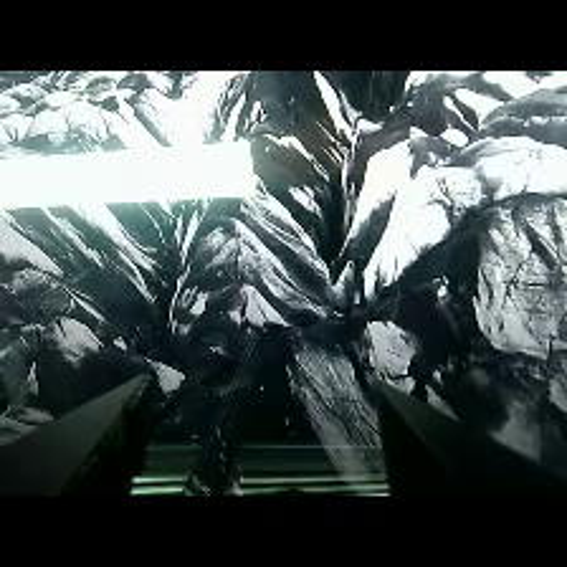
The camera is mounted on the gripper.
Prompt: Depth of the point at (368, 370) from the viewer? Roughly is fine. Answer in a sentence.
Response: Relative to the camera, the point at (368, 370) sits at a depth of 32 centimeters.

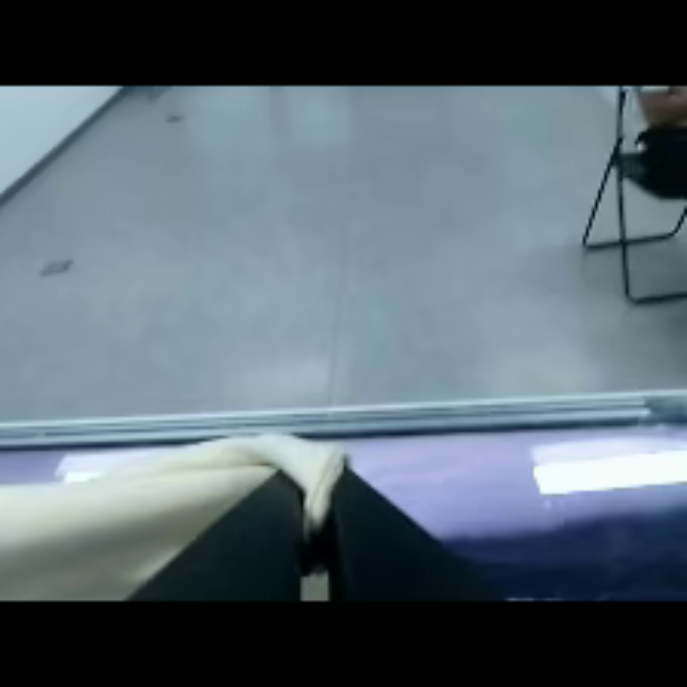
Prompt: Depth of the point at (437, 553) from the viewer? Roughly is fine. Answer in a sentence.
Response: Relative to the camera, the point at (437, 553) sits at a depth of 12 centimeters.

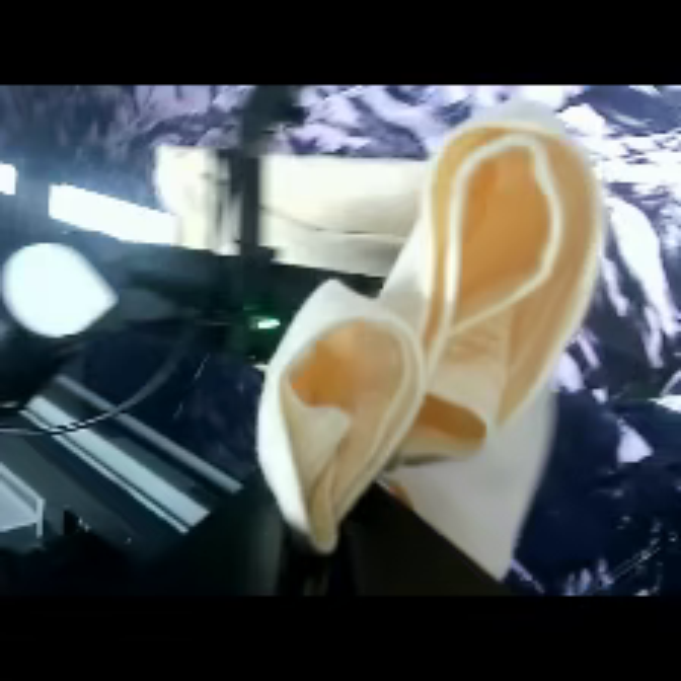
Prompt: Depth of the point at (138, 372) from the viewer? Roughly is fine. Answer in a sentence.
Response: Relative to the camera, the point at (138, 372) sits at a depth of 73 centimeters.

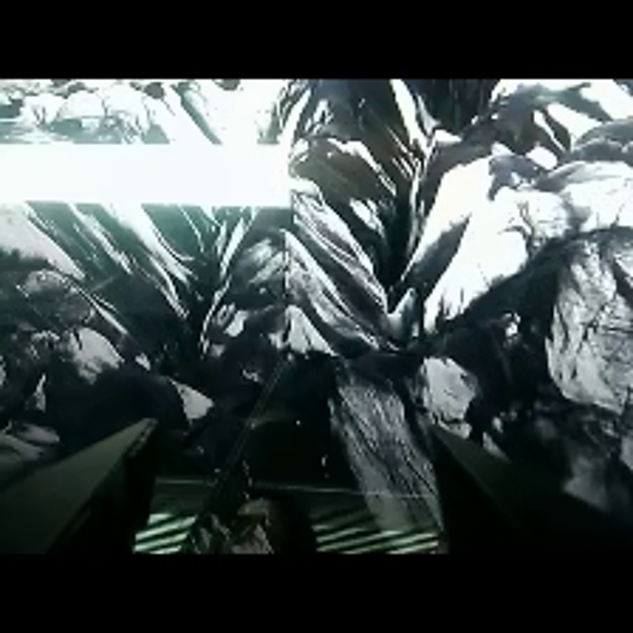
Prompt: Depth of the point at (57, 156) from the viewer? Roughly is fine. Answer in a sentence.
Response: Relative to the camera, the point at (57, 156) sits at a depth of 30 centimeters.

